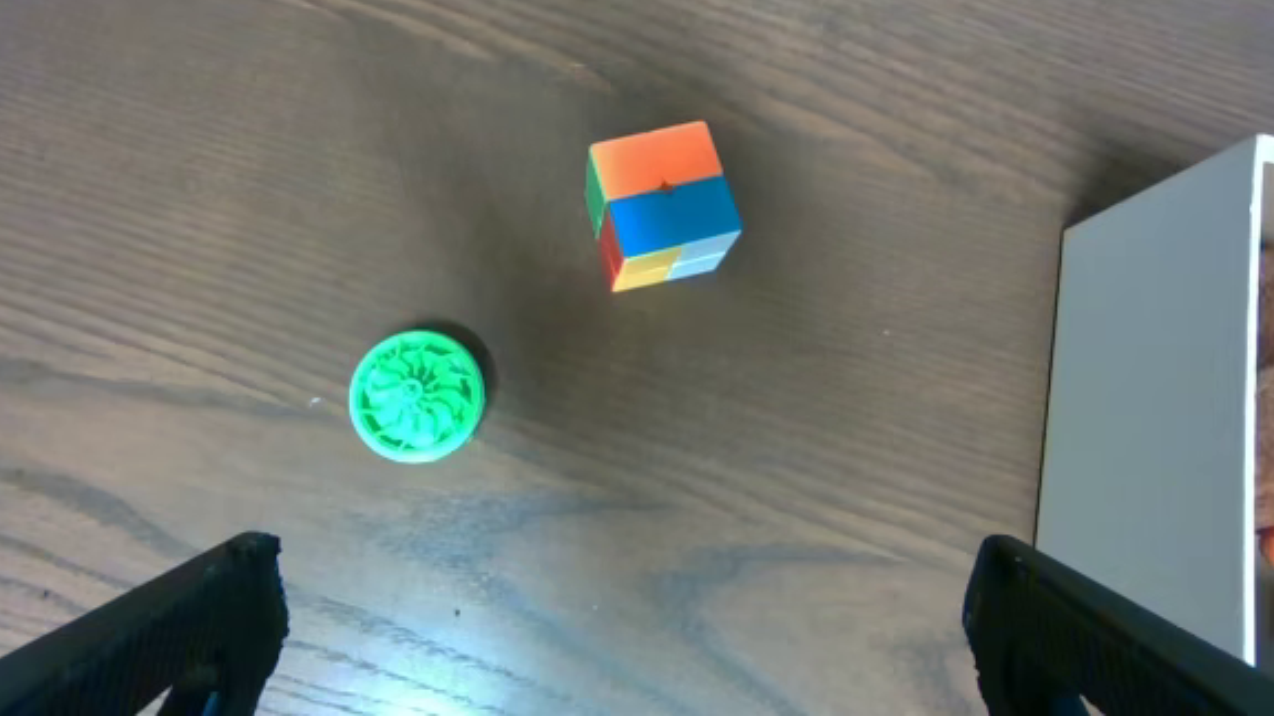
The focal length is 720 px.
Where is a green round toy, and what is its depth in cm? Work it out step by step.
Position in the image: (416, 383)
Endpoints: (368, 445), (465, 348)
Size in pixels = √((465 − 368)² + (445 − 348)²) = 137 px
Actual size ≈ 5.2 cm
Depth = focal length × actual size / size in pixels = 720 × 5.2 / 137 = 27.3 cm
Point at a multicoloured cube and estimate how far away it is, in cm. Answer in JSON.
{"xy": [666, 226], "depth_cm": 27.7}
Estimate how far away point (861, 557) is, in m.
0.305
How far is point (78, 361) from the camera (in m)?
0.291
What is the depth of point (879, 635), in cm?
29.8
